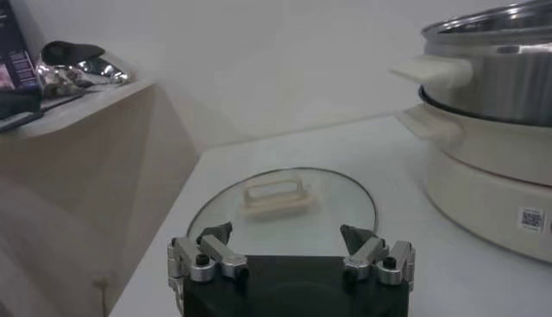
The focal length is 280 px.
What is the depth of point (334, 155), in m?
0.57
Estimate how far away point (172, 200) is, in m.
0.82
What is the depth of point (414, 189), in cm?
42.2
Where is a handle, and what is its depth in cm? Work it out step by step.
Pixel: (432, 71)
Edge pixels: (395, 66), (472, 75)
Size in the image = √((472 − 395)² + (75 − 66)²) = 78 px
Physical size ≈ 7.7 cm
Depth = focal length × physical size / size in the image = 280 × 7.7 / 78 = 27.6 cm
